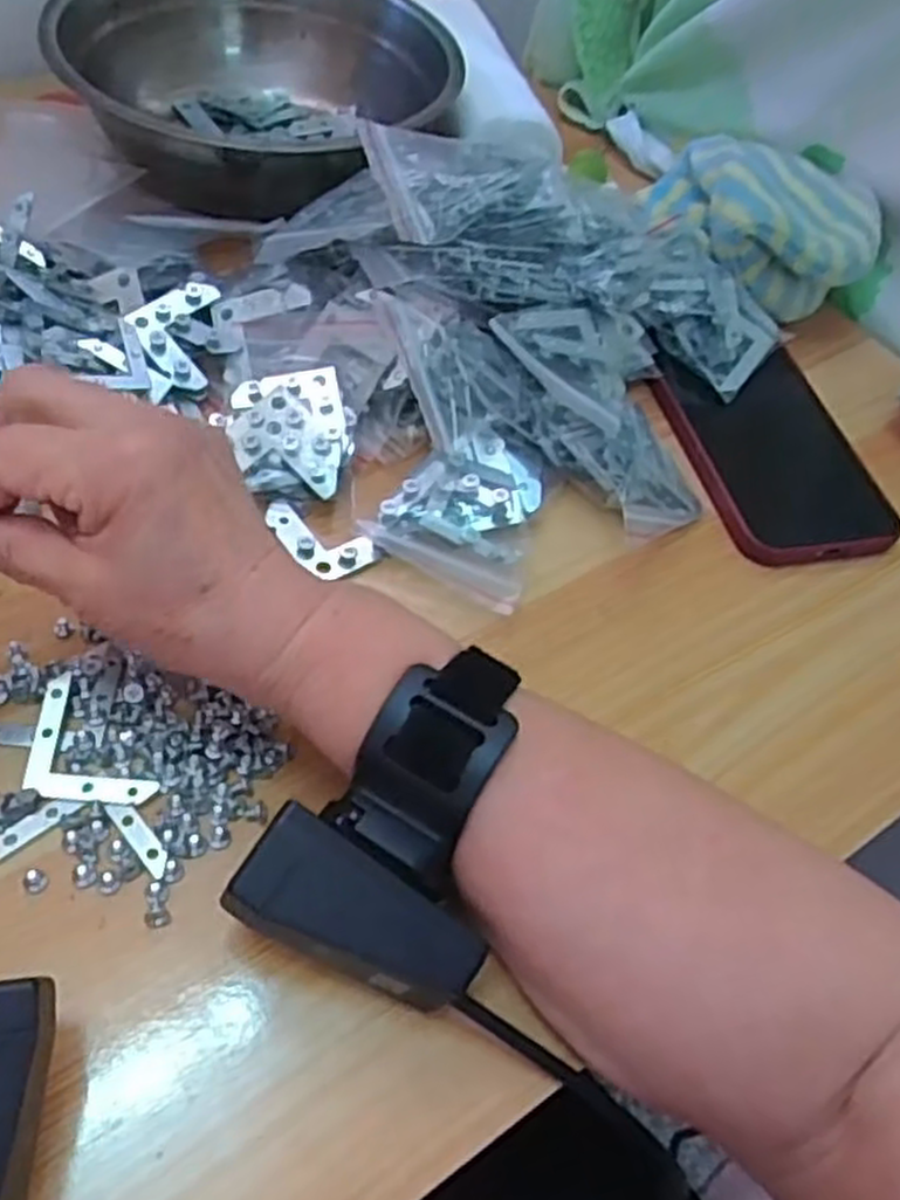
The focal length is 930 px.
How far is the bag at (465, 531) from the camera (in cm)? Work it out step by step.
Endpoints: (367, 523), (517, 602)
True size: about 6.9 cm
Apparent size = sqrt((517 - 367)^2 + (602 - 523)^2) = 170 px
Depth = focal length * true size / apparent size = 930 * 6.9 / 170 = 37.7 cm
